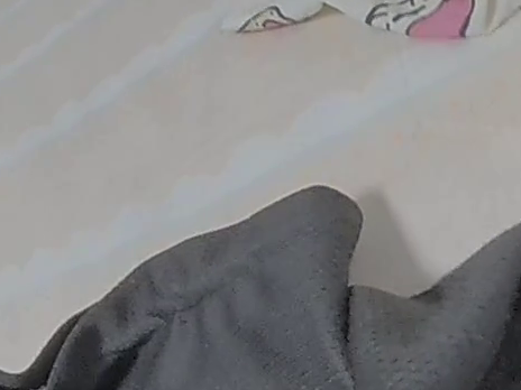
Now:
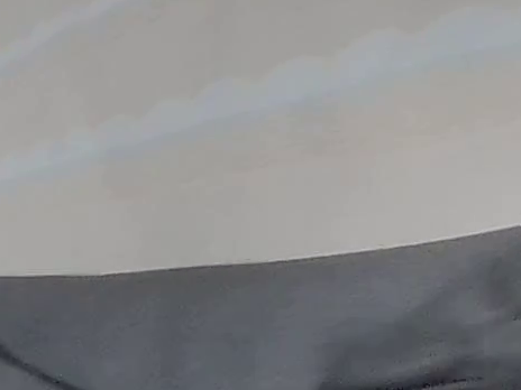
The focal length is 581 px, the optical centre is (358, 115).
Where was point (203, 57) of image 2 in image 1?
out of view
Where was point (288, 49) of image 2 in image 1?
[6, 259]
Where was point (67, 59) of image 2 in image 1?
out of view
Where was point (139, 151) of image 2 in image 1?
out of view
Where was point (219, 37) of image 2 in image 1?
out of view
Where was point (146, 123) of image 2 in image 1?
out of view
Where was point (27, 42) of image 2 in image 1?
out of view
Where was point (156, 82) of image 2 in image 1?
out of view
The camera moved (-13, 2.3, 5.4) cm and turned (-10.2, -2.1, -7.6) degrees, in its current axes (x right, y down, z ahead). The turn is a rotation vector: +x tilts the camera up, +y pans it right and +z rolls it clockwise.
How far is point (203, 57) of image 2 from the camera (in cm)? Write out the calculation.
Same point in image 1: out of view, so can't triangulate
Estimated depth ~ 21.1 cm
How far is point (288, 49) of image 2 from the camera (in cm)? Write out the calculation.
Same point in image 1: (6, 259)
Lens distortion: too large to triangulate
Estimated depth ~ 19.0 cm
